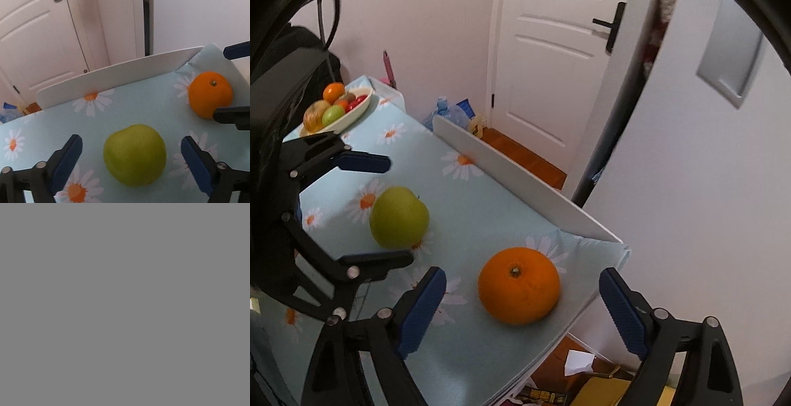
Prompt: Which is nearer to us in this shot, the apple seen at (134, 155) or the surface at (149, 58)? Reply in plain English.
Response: The apple seen at (134, 155) sits closer.

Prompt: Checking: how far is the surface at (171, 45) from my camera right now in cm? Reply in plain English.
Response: 25.7 centimeters from the camera.

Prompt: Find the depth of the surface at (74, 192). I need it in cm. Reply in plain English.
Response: 11.7 centimeters, roughly.

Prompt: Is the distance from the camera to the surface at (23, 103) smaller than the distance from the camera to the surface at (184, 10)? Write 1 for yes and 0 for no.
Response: 0

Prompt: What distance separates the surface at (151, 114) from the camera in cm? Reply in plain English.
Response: The camera is 16.7 centimeters from the surface at (151, 114).

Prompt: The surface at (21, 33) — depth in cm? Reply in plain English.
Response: The camera is 71.0 centimeters from the surface at (21, 33).

